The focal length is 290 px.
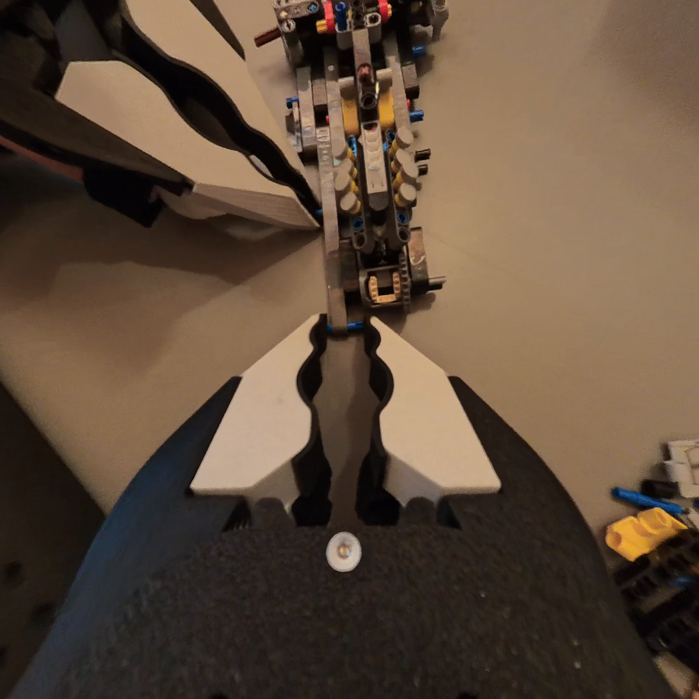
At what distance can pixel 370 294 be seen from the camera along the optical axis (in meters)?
0.139

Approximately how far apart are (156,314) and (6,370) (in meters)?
0.087

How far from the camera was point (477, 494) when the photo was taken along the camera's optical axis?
0.204ft

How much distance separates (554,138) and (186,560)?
0.780ft

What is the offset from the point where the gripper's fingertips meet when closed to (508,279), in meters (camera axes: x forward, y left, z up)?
(0.002, -0.084, 0.021)

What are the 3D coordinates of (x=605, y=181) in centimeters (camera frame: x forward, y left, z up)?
(15.8, -13.8, 9.1)

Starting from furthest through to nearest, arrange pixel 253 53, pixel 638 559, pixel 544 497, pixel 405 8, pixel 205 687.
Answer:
1. pixel 253 53
2. pixel 405 8
3. pixel 638 559
4. pixel 544 497
5. pixel 205 687

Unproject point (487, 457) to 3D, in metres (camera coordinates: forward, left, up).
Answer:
(0.069, -0.033, -0.026)

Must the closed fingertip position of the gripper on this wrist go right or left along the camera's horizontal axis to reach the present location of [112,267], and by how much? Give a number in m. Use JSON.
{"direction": "left", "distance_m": 0.134}

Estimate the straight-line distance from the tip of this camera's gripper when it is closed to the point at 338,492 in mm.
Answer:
86

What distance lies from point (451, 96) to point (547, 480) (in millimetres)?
206

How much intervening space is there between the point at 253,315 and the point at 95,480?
0.379 ft

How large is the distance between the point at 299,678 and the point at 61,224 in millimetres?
240

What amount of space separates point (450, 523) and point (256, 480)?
0.139ft

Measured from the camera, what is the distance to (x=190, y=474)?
2.61 inches

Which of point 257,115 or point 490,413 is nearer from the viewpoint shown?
point 490,413

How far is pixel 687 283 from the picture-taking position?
0.148 metres

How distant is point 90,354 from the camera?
16.0cm

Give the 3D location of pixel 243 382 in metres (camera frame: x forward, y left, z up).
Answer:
(0.092, 0.033, -0.010)

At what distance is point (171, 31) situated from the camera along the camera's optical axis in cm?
10.5

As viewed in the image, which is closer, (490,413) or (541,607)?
(541,607)

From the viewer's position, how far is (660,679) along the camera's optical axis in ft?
0.133

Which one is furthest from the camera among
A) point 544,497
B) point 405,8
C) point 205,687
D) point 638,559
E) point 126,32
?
point 405,8

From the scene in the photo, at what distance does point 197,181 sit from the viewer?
0.113 metres

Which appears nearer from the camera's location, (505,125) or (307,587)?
(307,587)

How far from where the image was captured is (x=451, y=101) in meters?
0.170

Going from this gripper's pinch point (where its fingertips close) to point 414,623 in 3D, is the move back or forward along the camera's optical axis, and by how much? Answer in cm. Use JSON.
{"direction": "back", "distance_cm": 11.0}
